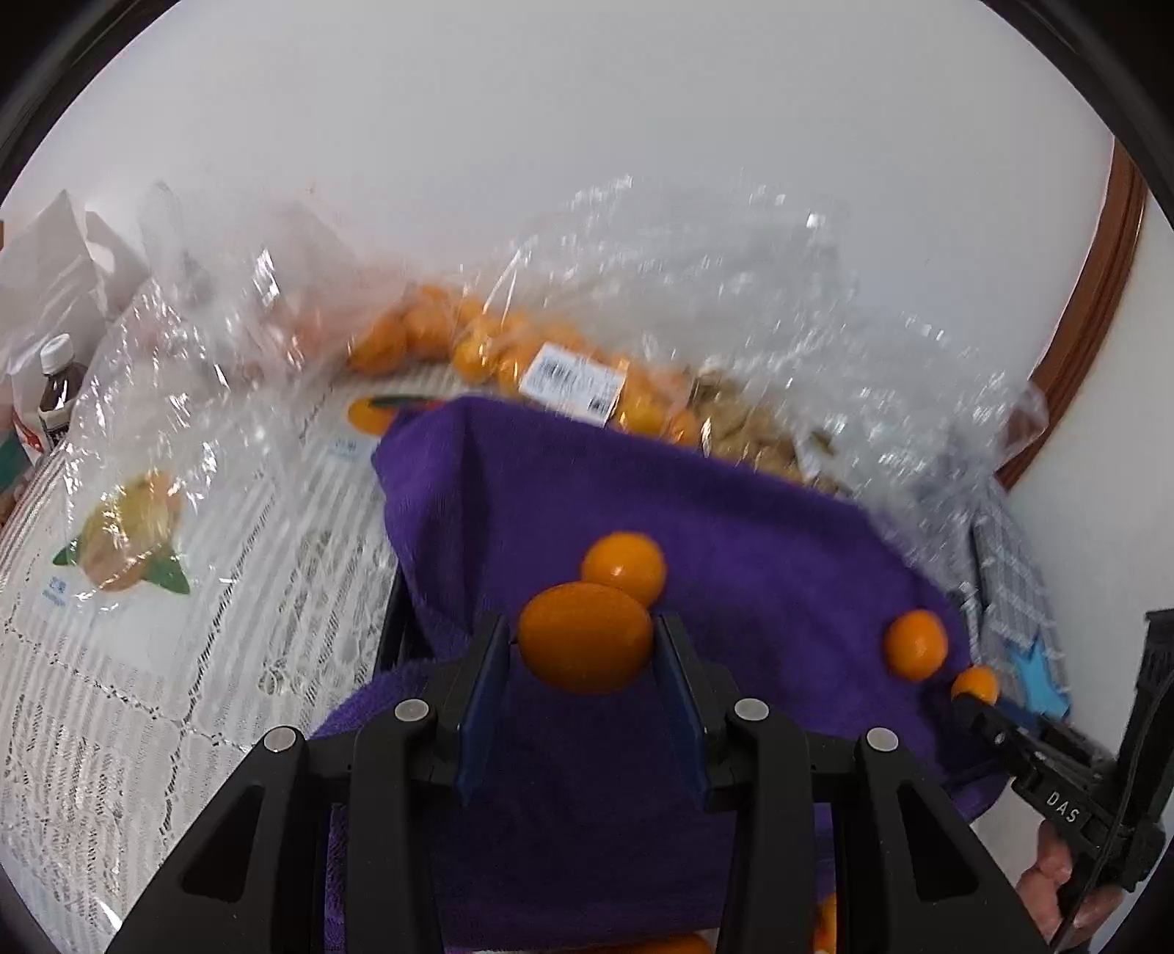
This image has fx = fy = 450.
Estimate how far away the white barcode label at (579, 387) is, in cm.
27.8
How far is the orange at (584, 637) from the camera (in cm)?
11.8
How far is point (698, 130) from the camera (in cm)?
24.4
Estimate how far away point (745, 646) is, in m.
0.195
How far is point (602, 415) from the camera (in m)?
0.264
